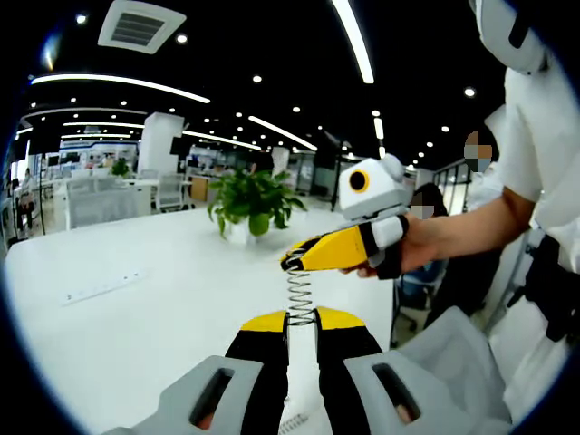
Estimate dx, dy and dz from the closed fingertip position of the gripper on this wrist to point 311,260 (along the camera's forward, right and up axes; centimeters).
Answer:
(0.3, 0.5, 3.4)

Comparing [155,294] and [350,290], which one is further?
[350,290]

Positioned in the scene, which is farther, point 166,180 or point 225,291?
point 166,180

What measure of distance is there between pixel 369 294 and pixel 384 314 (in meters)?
0.099

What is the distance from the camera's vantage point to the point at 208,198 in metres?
3.967

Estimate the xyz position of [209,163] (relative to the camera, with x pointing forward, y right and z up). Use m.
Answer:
(5.541, -2.839, 1.861)

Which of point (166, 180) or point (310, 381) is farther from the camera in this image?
point (166, 180)

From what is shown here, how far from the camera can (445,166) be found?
4.663 m

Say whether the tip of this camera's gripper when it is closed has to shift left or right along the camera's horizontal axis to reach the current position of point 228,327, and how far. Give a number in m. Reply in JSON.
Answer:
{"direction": "left", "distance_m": 0.137}

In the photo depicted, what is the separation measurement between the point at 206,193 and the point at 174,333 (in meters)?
4.208

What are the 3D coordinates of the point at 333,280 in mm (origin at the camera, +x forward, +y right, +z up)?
(565, 110, -182)

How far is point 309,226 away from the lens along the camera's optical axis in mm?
1187

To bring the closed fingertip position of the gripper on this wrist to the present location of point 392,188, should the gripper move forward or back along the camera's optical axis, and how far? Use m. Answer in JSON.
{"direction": "forward", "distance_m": 0.073}

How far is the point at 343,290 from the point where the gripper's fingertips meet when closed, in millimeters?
437

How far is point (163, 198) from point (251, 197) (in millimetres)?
2658

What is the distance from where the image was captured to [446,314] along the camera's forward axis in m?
0.222

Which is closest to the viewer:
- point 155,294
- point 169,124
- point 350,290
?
point 155,294

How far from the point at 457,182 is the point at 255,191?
215.93 inches

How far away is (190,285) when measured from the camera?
40.8cm

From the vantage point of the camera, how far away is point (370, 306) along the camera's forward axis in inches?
17.42

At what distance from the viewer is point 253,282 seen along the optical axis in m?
0.491

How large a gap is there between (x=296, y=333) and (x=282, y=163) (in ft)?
17.945

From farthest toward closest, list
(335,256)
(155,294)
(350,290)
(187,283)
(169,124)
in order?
(169,124), (350,290), (187,283), (155,294), (335,256)

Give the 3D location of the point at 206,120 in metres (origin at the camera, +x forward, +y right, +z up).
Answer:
(4.913, -2.861, 3.128)

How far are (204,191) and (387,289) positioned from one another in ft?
13.997

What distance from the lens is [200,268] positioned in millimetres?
494

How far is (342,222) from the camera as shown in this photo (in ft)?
4.717
